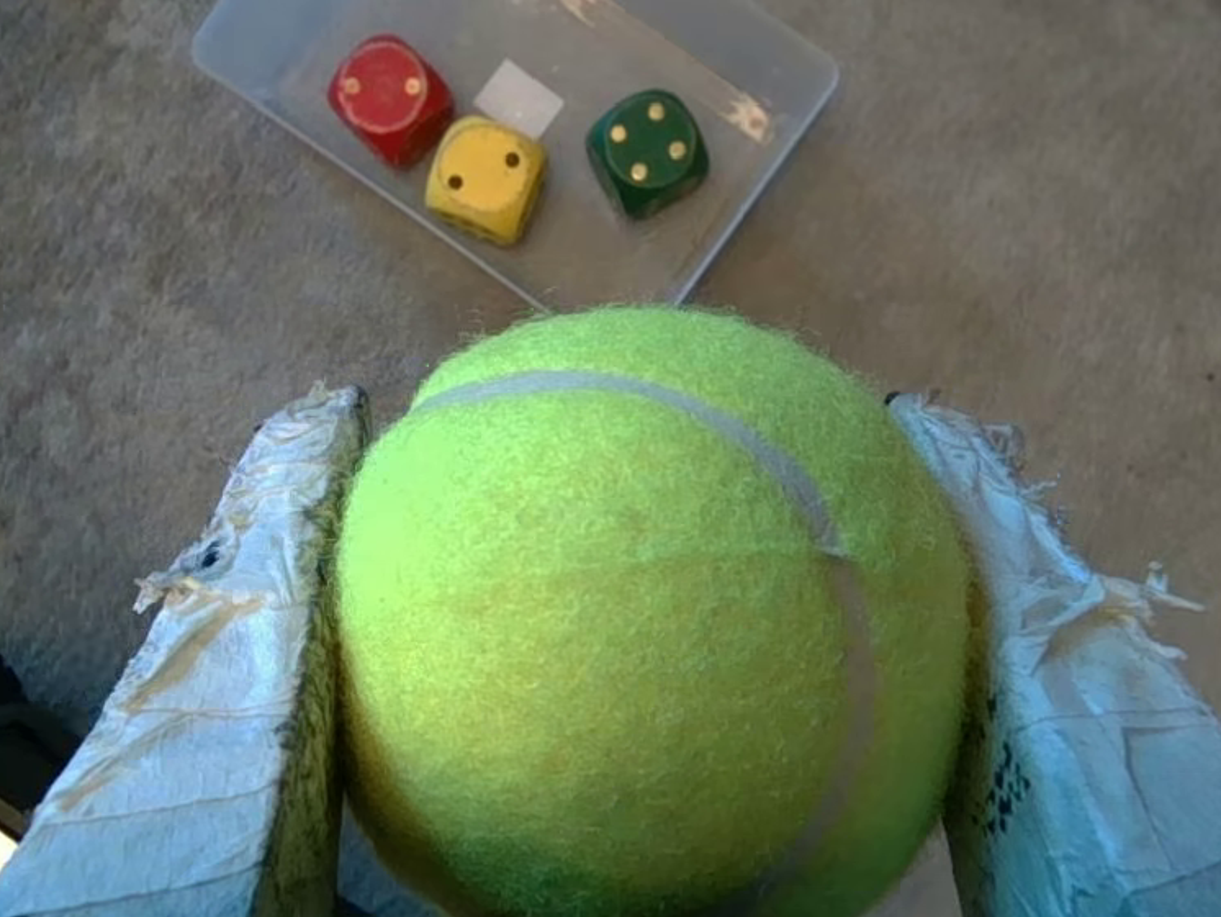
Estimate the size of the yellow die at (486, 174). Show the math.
Real size ≈ 5.5 cm
Edge pixels: (465, 229), (506, 126)
Apparent size = sqrt((506 - 465)^2 + (229 - 126)^2) = 111 px
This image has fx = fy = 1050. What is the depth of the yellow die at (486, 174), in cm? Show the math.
Depth = focal length * real size / apparent size = 1050 * 5.5 / 111 = 52.0 cm
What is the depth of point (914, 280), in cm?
57.0
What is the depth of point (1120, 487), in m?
0.572
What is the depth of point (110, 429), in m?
0.586
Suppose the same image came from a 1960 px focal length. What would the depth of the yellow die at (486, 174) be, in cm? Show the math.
Depth = focal length * real size / apparent size = 1960 * 5.5 / 111 = 97.1 cm
